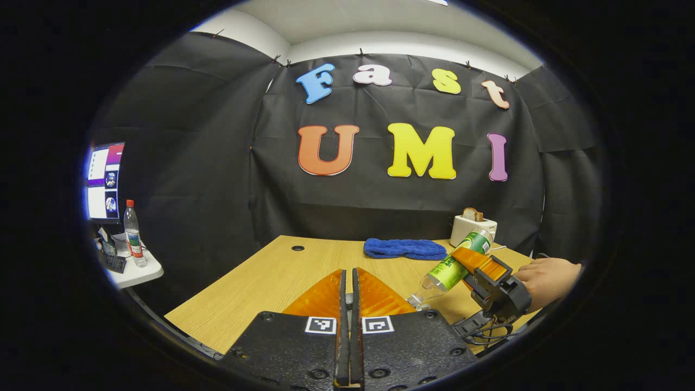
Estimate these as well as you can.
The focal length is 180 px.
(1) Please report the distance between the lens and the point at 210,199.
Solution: 0.592 metres
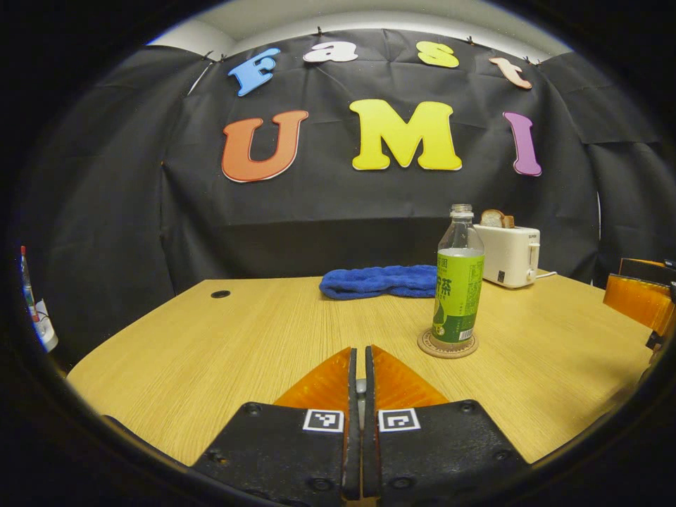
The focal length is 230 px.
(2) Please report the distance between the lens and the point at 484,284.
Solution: 0.464 metres
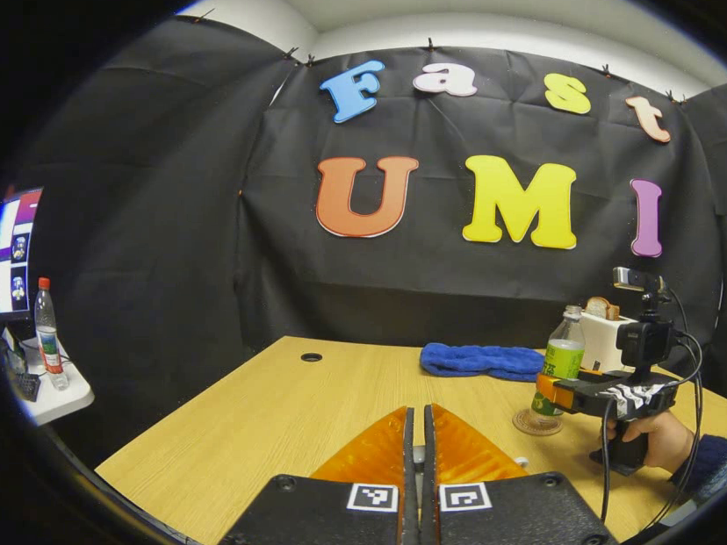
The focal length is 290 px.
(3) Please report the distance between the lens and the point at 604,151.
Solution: 0.569 metres
